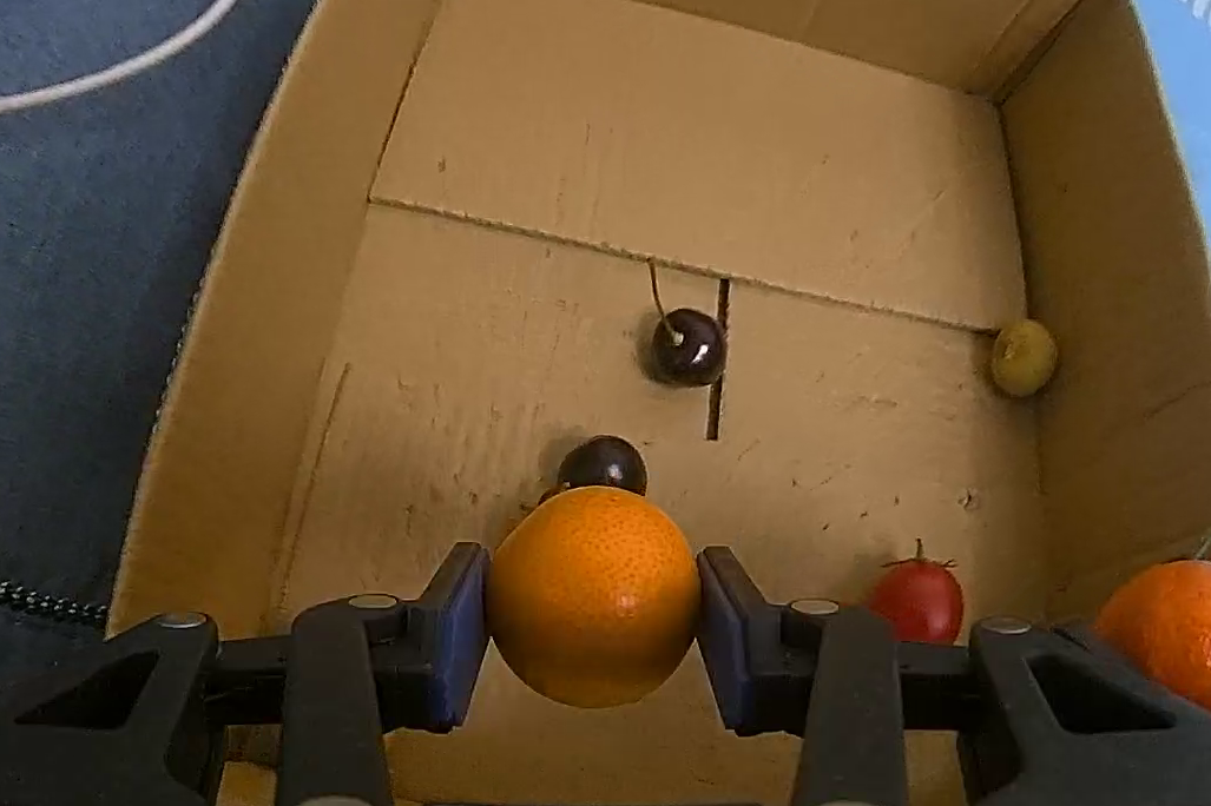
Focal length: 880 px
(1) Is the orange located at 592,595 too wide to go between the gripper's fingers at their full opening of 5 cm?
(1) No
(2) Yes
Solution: 1
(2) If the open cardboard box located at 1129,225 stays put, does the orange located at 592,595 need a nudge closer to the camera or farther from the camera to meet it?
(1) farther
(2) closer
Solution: 1
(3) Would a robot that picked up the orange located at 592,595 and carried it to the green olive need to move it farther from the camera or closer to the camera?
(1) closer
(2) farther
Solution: 2
